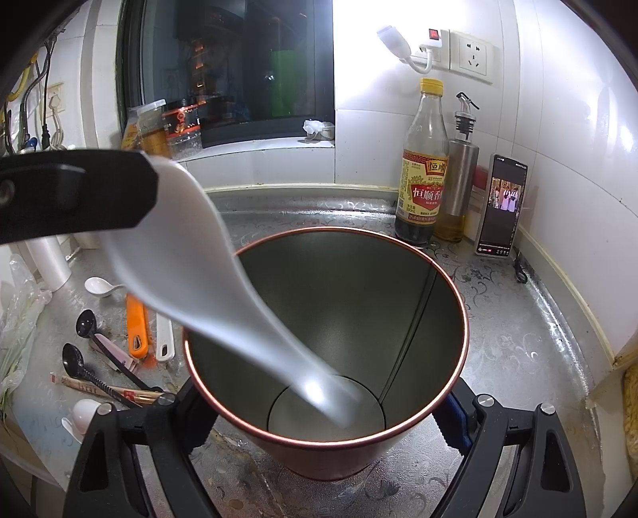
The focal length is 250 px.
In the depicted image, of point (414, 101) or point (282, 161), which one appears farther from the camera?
point (282, 161)

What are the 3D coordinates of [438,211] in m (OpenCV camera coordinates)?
(0.171, -0.103, 0.329)

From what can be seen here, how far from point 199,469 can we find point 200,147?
556 millimetres

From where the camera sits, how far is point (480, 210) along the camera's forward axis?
32.5cm

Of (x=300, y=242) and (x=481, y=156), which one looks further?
(x=481, y=156)

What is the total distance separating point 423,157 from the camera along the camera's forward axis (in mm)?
270

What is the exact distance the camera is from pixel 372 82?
11.46 inches

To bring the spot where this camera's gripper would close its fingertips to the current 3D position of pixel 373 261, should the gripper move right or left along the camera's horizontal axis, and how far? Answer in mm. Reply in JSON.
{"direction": "right", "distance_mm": 21}

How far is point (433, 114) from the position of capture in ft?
0.80

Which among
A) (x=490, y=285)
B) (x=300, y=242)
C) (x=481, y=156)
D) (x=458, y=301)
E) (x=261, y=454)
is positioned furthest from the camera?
(x=481, y=156)

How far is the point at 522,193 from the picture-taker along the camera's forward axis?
0.886ft

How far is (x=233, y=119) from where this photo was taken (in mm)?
450

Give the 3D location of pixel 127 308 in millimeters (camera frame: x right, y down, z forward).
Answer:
(-245, 35, 235)

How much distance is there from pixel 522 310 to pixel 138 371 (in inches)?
18.16

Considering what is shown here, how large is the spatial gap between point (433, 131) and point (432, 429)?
0.33 meters

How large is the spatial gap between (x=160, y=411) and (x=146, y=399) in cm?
15.2

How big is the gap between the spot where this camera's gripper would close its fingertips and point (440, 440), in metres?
0.13

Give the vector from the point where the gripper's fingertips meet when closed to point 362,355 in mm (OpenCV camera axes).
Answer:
(20, 5, 1)

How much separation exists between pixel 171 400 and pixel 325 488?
129mm

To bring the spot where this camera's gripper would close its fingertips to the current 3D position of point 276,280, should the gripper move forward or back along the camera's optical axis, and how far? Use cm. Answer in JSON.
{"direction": "back", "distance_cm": 2.2}

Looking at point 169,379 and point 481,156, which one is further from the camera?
point 481,156

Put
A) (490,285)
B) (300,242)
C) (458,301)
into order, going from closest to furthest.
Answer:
(458,301), (300,242), (490,285)

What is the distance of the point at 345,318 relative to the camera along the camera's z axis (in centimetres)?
12.3

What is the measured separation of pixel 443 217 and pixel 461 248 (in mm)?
58

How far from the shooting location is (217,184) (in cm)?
42.9

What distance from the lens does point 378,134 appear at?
35.0 cm

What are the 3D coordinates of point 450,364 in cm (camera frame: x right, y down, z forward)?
(3.9, 2.6, 6.6)
